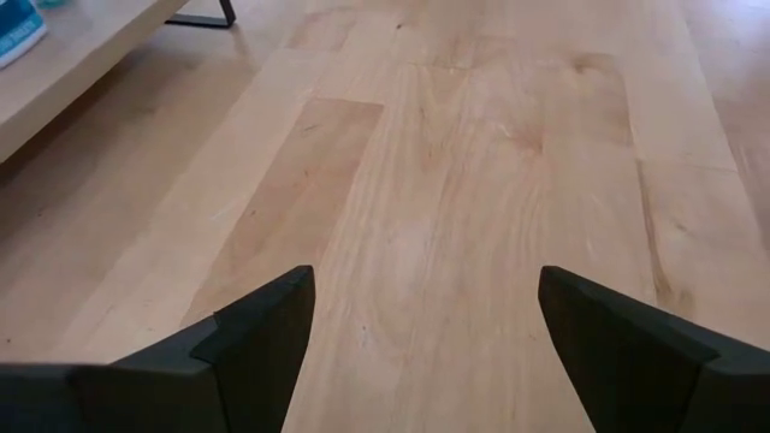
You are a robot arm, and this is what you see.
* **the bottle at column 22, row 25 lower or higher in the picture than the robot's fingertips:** higher
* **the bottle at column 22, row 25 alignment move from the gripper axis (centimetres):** 20 left / 8 up
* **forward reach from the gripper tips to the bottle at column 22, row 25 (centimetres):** 13
